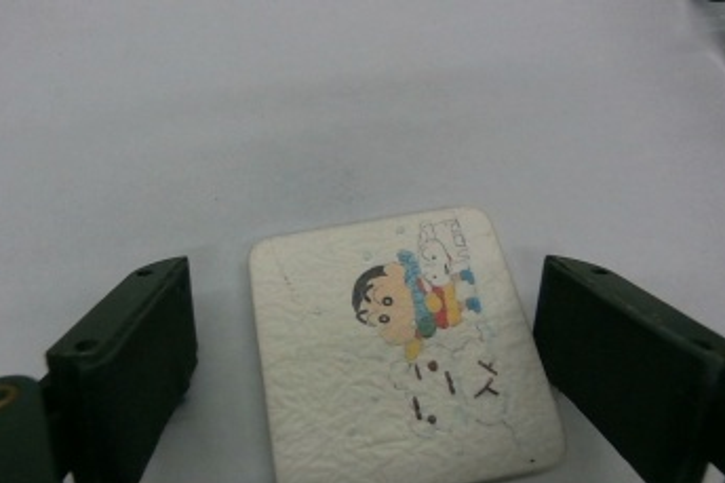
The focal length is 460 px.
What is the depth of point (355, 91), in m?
0.130
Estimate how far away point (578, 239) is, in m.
0.114
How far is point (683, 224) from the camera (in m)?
0.116
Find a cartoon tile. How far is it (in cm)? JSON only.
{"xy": [412, 406], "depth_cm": 9.6}
